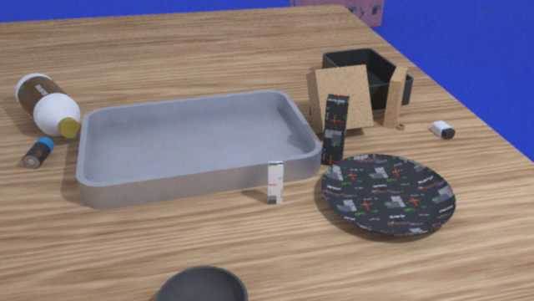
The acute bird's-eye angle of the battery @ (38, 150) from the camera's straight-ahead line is 2 degrees.
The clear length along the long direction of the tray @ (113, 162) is 32.6 centimeters.
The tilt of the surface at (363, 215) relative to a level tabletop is 0 degrees.
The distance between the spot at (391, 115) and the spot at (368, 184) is 18.1 centimeters.
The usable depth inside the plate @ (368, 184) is 1.4 centimeters.
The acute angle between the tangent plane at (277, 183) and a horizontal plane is 90 degrees.
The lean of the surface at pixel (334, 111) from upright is 0 degrees.
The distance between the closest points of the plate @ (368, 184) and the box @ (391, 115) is 11.5 centimeters.
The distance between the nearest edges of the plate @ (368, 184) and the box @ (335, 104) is 0.5 centimeters.
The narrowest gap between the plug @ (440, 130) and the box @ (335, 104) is 18.1 centimeters.
